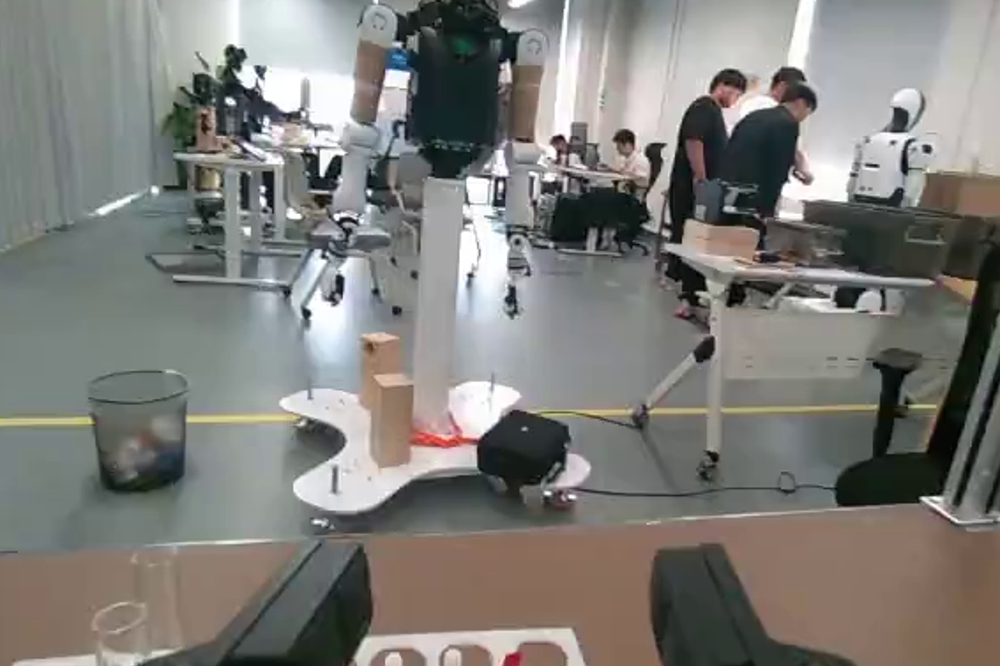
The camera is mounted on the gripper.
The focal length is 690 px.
Does the right half of the photo contain less or more of the grey waste bin at pixel (136, 405) than the left half? Answer in JSON.
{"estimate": "less"}
If you cut the photo in half but wanted to keep the grey waste bin at pixel (136, 405), which half would you throw away, right or left? Answer in JSON.
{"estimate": "right"}
